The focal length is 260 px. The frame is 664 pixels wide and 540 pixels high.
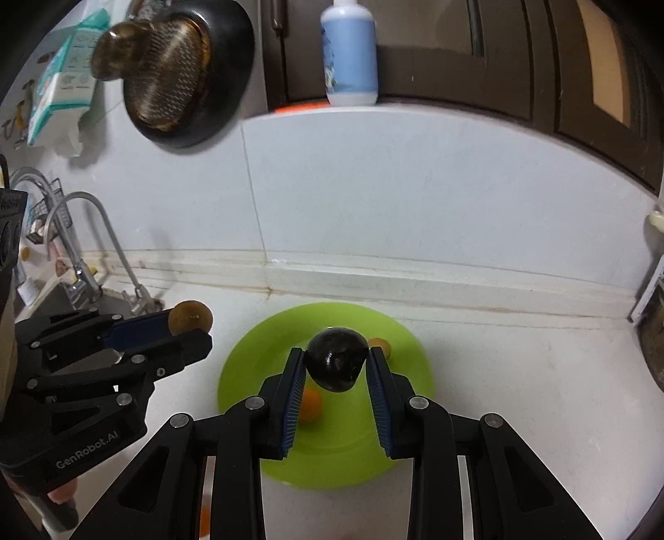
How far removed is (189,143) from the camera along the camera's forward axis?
253 millimetres

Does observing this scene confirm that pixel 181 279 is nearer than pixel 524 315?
No

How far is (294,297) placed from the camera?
0.367m

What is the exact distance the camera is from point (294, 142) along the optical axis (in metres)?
0.251

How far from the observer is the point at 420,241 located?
0.981 feet

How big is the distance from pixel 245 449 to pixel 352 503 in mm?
177

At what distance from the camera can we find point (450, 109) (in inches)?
8.98

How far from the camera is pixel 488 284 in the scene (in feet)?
0.979

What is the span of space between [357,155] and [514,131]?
7.11 inches

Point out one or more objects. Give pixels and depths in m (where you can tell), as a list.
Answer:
- plate [257, 366]: 0.263 m
- pan [183, 75]
- soap bottle [351, 54]
- small orange fruit [311, 407]: 0.208 m

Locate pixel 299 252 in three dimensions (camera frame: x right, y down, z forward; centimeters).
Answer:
(-4.9, -4.5, 34.6)

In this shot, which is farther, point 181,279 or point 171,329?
point 181,279

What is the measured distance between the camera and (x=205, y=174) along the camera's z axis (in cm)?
29.1

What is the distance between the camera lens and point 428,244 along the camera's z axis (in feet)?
0.982

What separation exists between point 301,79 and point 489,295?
0.383m

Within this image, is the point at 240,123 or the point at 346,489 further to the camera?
the point at 240,123

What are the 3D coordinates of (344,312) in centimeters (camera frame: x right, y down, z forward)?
(1.1, 3.3, 31.1)

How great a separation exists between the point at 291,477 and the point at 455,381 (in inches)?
7.56
